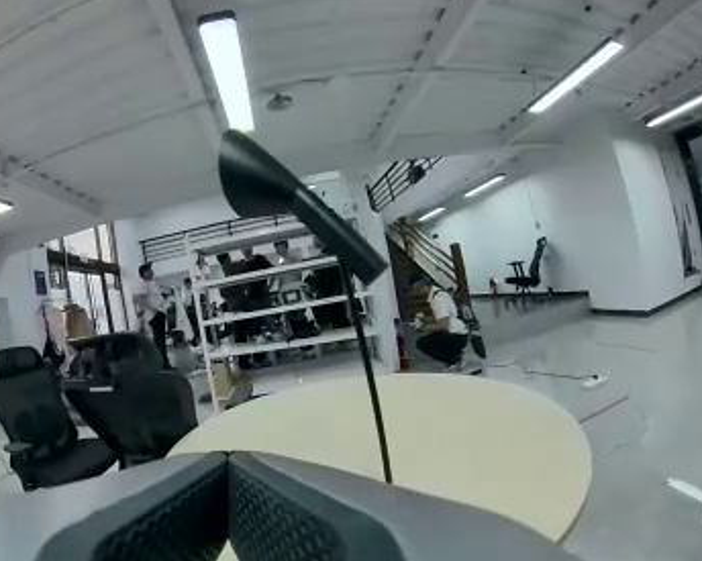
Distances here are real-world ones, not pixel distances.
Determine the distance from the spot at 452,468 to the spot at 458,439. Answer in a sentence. The vector from the spot at 452,468 to the spot at 458,439 has a length of 0.12 m.
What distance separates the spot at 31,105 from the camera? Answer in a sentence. The spot at 31,105 is at a depth of 1.32 m.
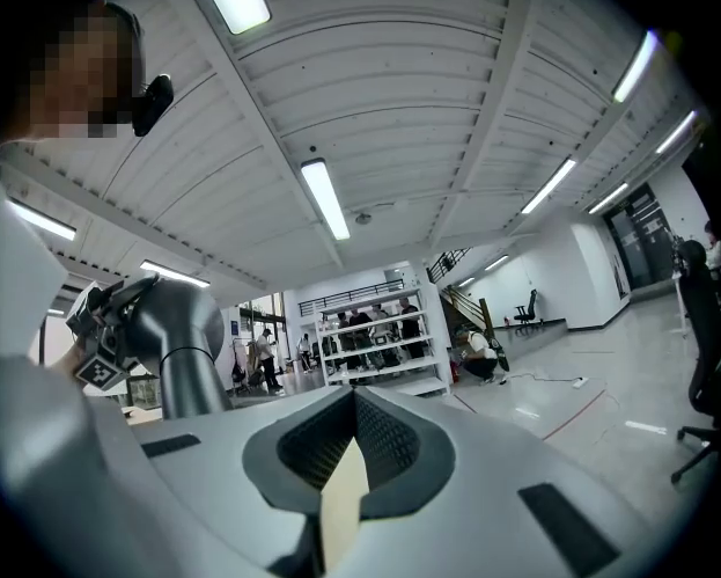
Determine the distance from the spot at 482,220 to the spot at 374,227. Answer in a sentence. The vector from the spot at 482,220 to the spot at 374,227 has a length of 2.38 m.
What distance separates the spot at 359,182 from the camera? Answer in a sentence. The spot at 359,182 is at a depth of 1.95 m.
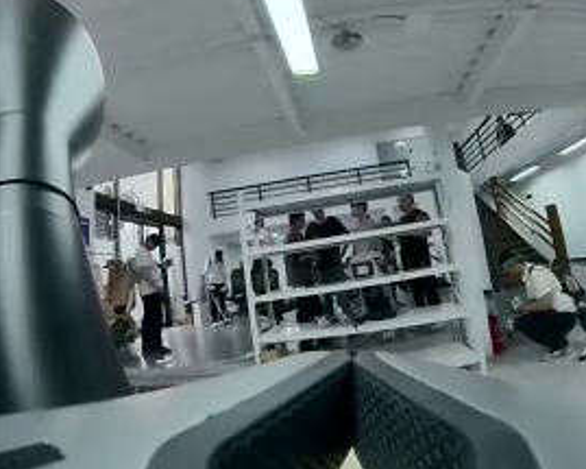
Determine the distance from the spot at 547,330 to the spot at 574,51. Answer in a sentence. The vector from the spot at 547,330 to the spot at 574,51 has a length of 2.92 m.
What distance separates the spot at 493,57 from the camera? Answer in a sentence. The spot at 493,57 is at a depth of 2.36 m.
